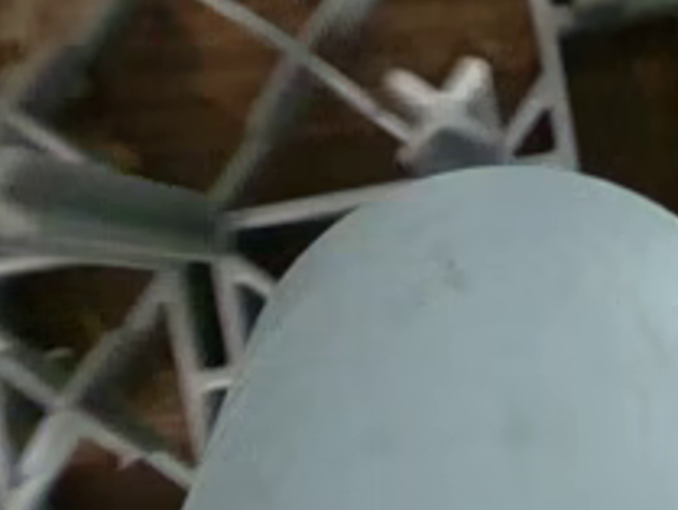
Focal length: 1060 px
The point at (614,17) — depth?
0.199 m.

Depth reading at the point at (40,388)?
0.207 m.

Roughly how far is the point at (614,17) from the point at (660,40) in the actual scene?
0.010 m.

Along the viewing direction, how far away is the point at (76,391)?
0.205 m.

Give the range difference of the point at (660,40) relative to the point at (650,505).
0.111 m.

Could you estimate how far the point at (47,11) is from the camera?
0.218 m.

